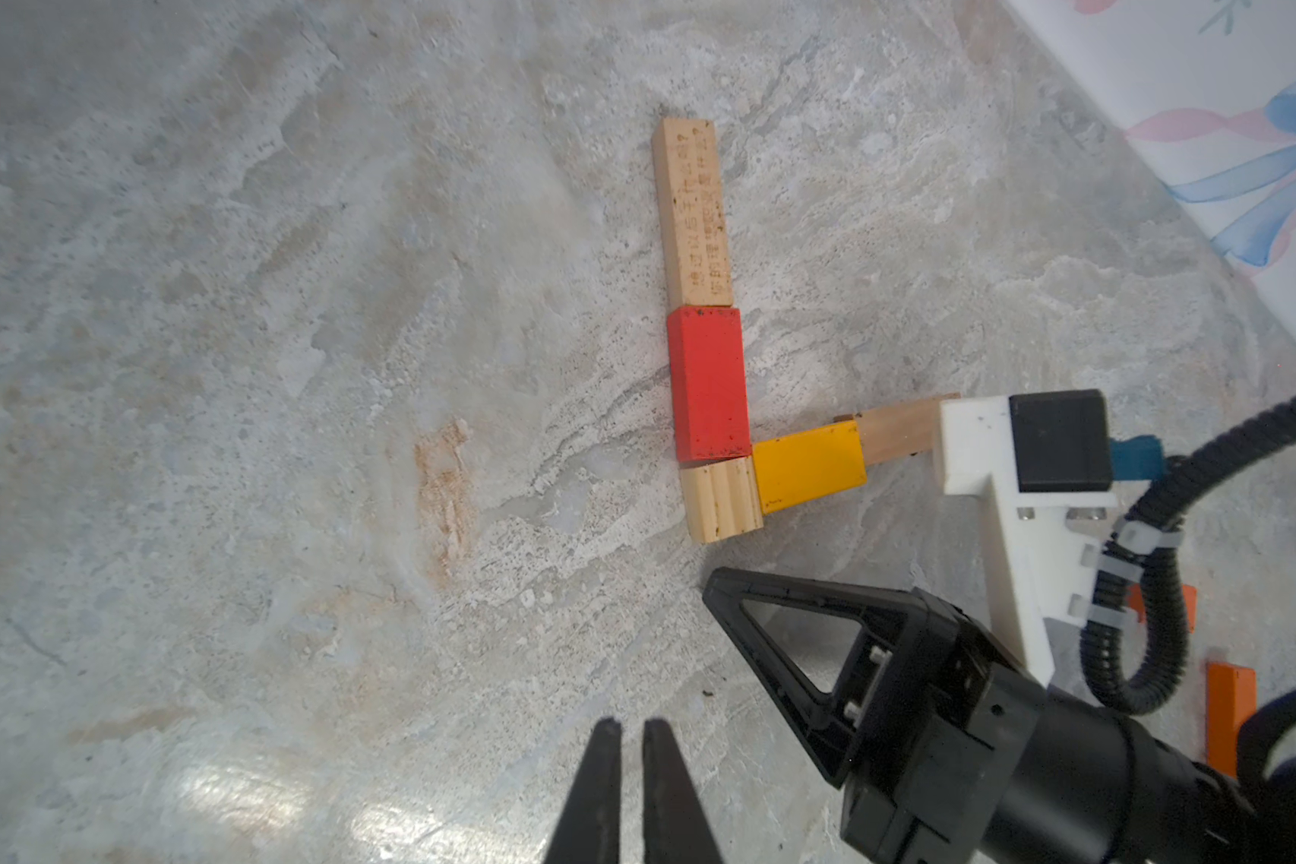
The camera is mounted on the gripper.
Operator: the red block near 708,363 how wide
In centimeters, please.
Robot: About 3.2cm.
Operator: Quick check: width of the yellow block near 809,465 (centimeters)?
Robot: About 2.9cm.
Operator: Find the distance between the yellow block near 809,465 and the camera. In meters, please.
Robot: About 0.230m.
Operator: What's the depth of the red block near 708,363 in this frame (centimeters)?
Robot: About 21.2cm.
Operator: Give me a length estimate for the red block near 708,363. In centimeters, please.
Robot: About 5.9cm.
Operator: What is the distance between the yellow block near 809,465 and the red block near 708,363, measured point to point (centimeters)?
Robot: About 6.5cm.
